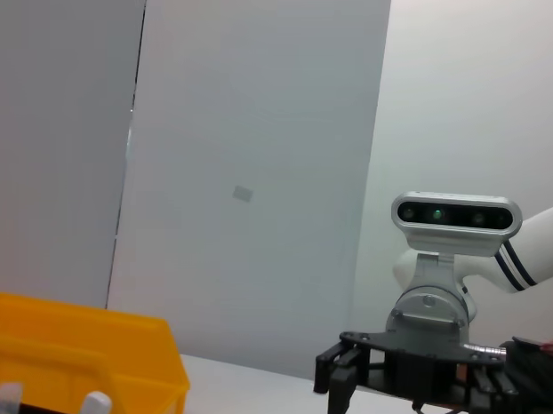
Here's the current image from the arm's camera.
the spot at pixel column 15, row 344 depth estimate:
17 in
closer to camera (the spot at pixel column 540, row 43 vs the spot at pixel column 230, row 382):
The spot at pixel column 230, row 382
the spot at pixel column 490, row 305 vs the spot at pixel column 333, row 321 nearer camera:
The spot at pixel column 333, row 321
